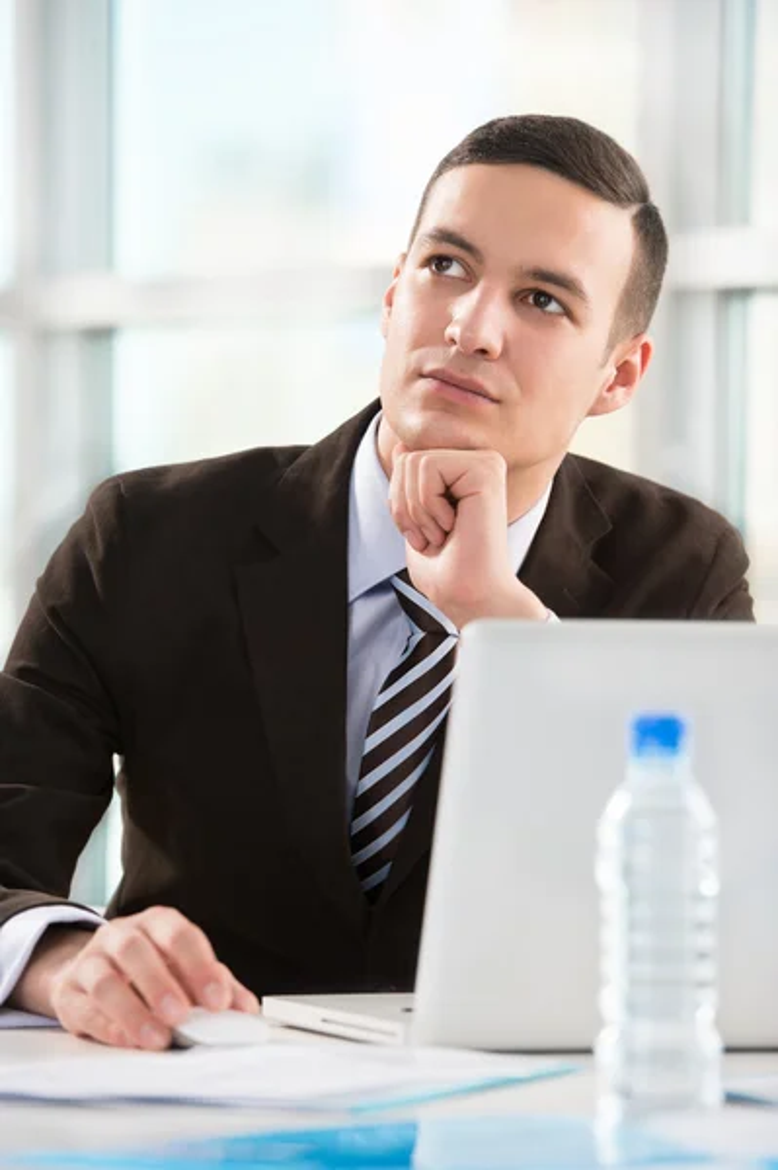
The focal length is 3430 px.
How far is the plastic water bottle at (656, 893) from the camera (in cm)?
217.9
